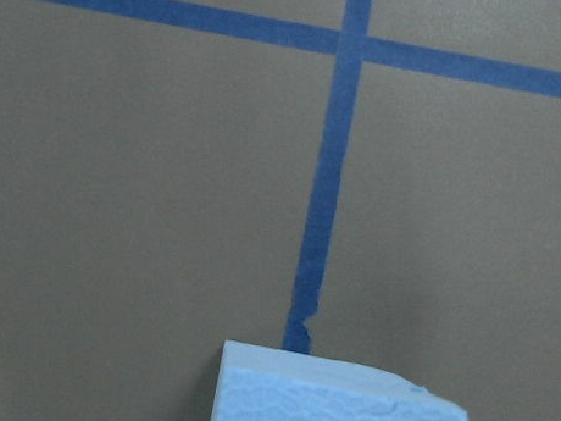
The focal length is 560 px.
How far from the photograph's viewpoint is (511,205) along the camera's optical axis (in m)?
0.211

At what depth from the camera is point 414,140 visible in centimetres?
21.0

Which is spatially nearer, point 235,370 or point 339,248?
point 235,370

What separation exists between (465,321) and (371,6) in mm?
121

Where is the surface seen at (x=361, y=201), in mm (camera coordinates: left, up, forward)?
(-29, 3, 206)

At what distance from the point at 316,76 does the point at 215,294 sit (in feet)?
0.289

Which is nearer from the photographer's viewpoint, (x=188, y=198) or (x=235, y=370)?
(x=235, y=370)

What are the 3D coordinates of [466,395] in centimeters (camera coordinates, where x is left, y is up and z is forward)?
(-6.4, -6.4, 20.2)

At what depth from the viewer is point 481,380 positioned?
0.203 metres

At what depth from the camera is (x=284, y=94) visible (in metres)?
0.208

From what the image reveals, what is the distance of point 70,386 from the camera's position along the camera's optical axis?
0.190m

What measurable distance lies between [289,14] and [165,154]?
0.232 feet

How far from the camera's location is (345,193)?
206 mm

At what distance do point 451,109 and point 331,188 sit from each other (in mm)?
54

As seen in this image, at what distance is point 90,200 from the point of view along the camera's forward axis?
0.198 m

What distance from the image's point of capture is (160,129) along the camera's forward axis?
0.664 ft

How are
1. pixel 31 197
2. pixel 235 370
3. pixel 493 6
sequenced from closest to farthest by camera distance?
pixel 235 370, pixel 31 197, pixel 493 6

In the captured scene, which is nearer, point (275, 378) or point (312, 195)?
point (275, 378)

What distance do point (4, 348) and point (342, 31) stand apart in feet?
0.548

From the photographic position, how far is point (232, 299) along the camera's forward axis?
0.650 feet

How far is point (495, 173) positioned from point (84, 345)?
0.159 meters

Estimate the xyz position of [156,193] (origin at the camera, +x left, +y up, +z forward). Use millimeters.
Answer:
(45, 6, 200)

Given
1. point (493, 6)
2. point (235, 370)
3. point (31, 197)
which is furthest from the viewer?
point (493, 6)
